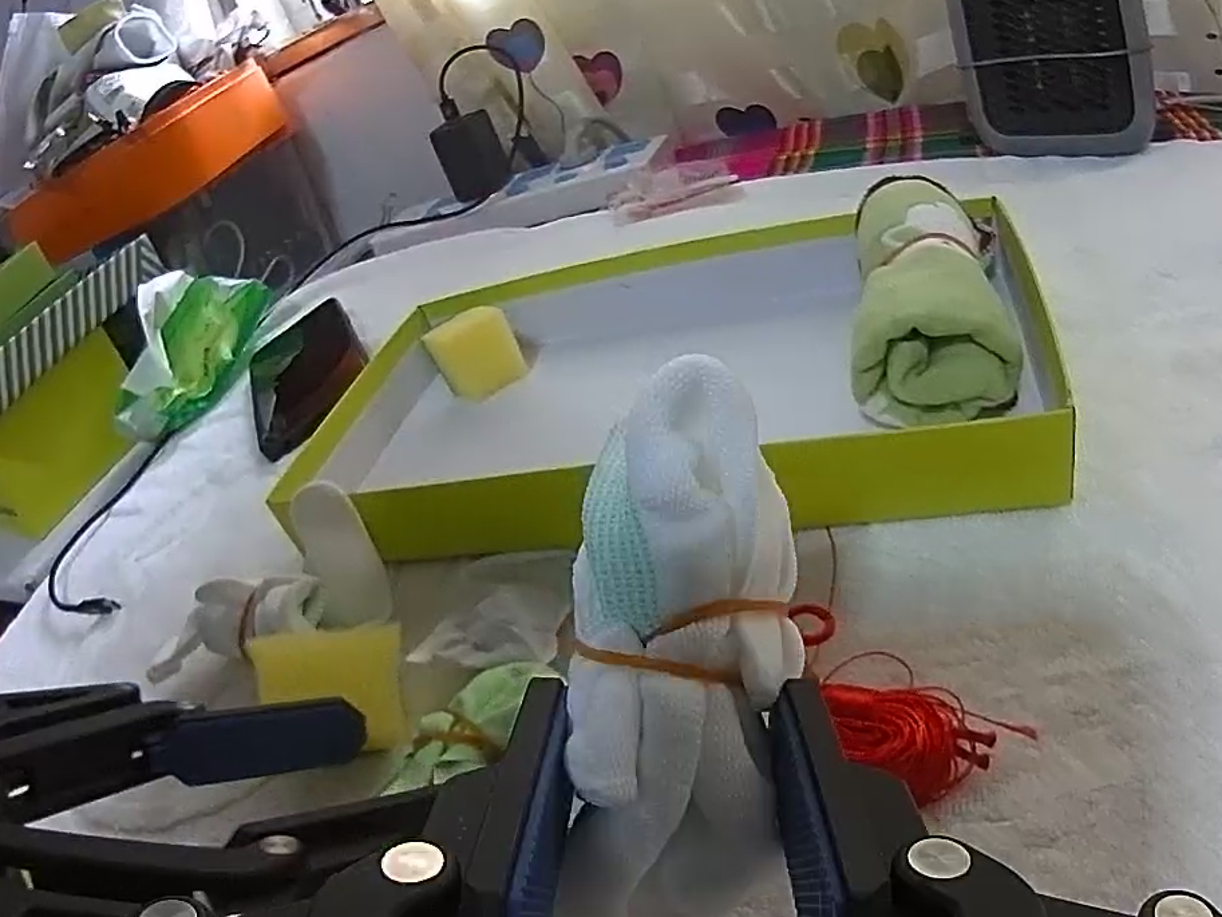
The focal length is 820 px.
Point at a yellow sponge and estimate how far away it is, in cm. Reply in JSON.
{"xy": [471, 350], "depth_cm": 34.5}
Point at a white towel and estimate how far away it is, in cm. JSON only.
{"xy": [687, 513], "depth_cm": 10.3}
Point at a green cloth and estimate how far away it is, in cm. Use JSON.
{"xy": [933, 338], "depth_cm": 23.6}
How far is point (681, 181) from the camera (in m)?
0.516
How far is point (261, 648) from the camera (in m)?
0.223
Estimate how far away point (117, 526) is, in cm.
41.5
